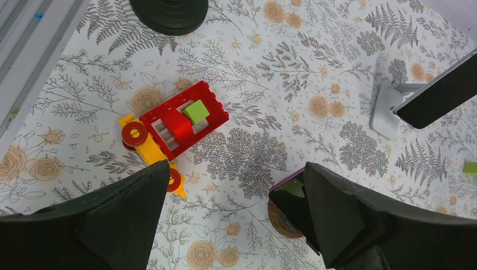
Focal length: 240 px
(1) If the camera image is displayed rotated a half-turn, which side, right or left, would the green block at <196, 112> be on relative to the phone at <287, 194>?
Solution: right
(2) If the robot exchanged the positions of the phone at <287, 194> and the green block at <196, 112>, would the green block at <196, 112> appear on the right or left of the phone at <287, 194>?
Solution: right
(3) In a coordinate system for this image where y increases upward, would the phone at <287, 194> get a lower y value than the green block at <196, 112>?
Solution: yes
